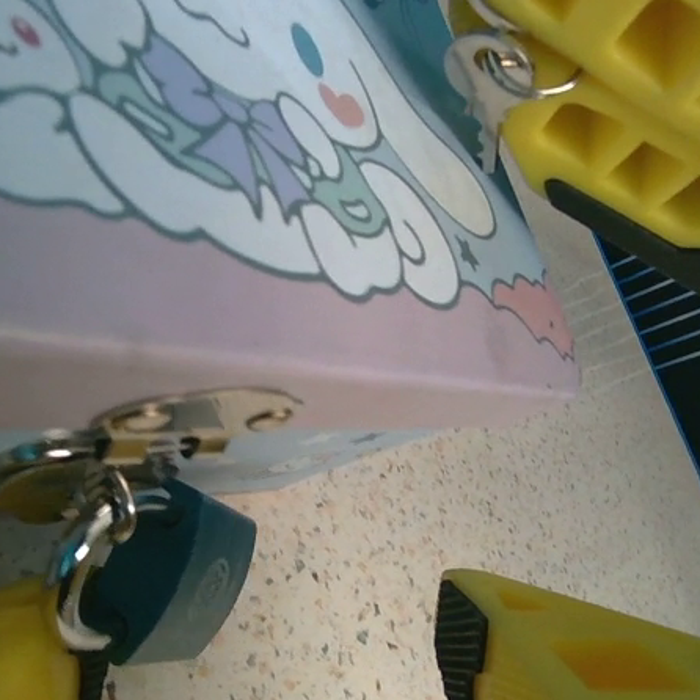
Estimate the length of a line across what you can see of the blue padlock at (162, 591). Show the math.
True size ≈ 2.5 cm
Edges: (113, 663), (224, 505)
Size in the image = √((224 − 113)² + (663 − 505)²) = 193 px
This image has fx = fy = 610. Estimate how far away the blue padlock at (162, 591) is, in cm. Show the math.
Depth = focal length × true size ÷ size in the image = 610 × 2.5 ÷ 193 = 7.9 cm
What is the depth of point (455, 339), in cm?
7.6
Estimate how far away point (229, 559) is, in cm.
8.9
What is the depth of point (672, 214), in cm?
9.9
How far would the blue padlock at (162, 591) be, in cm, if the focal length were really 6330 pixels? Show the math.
Depth = focal length × true size ÷ size in the image = 6330 × 2.5 ÷ 193 = 82.0 cm
